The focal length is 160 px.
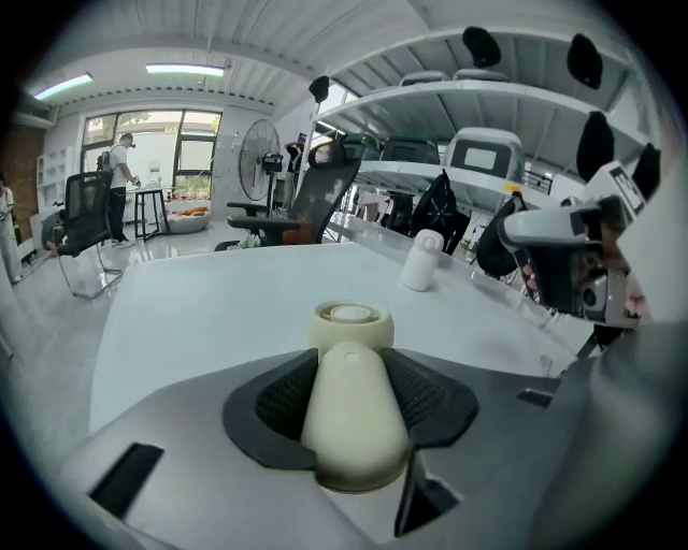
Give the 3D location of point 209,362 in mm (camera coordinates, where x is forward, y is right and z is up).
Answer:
(114, -131, -85)

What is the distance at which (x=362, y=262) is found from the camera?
447mm

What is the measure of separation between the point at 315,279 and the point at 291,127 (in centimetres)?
480.4

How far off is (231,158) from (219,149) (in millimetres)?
315

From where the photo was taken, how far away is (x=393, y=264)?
49.3cm

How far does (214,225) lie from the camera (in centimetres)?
261.0

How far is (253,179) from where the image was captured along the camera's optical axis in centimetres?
304.3

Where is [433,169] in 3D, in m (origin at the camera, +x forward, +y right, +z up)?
(0.517, 0.328, 0.399)

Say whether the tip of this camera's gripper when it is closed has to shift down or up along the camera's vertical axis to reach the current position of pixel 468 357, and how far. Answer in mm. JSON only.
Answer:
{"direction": "down", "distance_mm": 71}

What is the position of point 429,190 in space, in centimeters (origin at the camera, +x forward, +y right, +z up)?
(52.0, 29.7, 30.2)

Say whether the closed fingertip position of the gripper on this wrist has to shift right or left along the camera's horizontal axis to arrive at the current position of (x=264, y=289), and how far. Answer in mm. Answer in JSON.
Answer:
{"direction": "left", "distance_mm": 139}

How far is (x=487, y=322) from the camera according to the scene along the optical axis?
0.288 meters

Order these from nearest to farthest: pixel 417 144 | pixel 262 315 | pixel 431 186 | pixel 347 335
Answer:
pixel 347 335, pixel 262 315, pixel 431 186, pixel 417 144

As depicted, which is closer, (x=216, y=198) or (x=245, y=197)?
(x=216, y=198)

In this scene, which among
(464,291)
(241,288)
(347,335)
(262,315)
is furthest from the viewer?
(464,291)

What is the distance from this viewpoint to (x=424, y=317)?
266 mm

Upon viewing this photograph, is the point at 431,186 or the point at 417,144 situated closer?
the point at 431,186

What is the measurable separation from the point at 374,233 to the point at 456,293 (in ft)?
2.277

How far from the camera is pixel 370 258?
19.48 inches

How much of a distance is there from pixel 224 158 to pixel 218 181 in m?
0.482

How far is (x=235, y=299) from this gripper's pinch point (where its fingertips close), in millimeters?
191

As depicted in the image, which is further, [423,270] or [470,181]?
[470,181]

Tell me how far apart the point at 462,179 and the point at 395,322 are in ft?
1.860

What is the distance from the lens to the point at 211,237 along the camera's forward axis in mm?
2062

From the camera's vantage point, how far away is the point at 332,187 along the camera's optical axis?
2.397ft

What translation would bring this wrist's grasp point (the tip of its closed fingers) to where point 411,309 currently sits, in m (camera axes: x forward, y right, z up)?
(0.171, 0.107, -0.014)

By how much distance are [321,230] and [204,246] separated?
2098 millimetres
